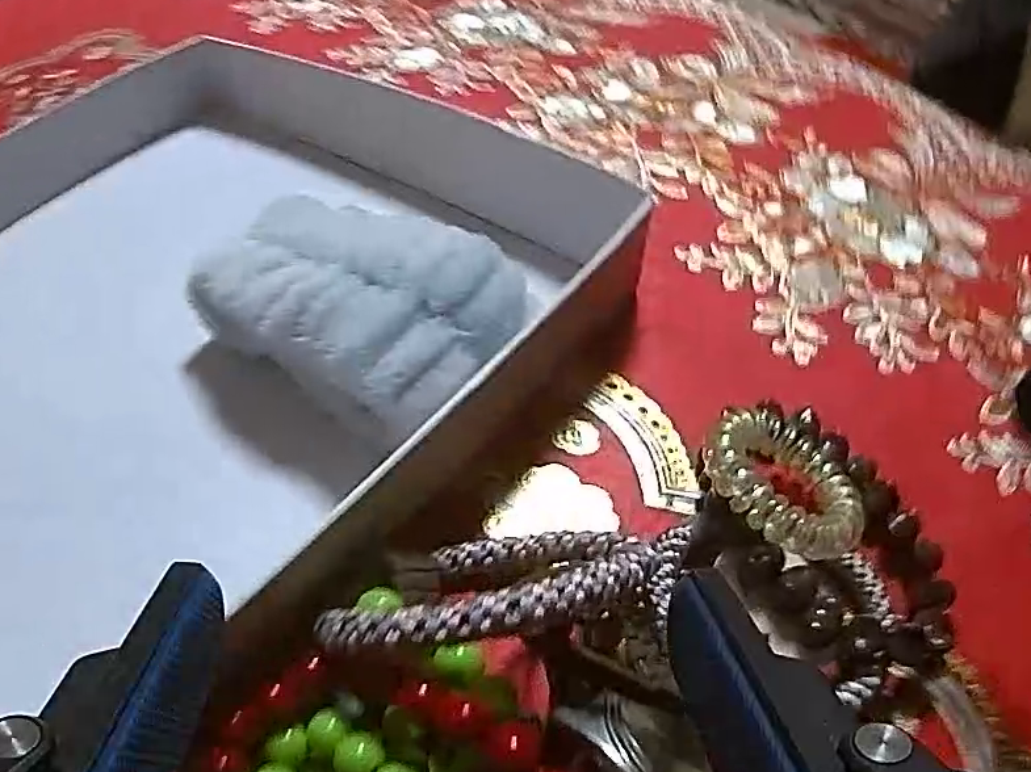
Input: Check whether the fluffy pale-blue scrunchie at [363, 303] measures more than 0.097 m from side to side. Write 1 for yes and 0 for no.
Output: 0
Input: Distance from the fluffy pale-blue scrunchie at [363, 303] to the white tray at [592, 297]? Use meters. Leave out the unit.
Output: 0.059
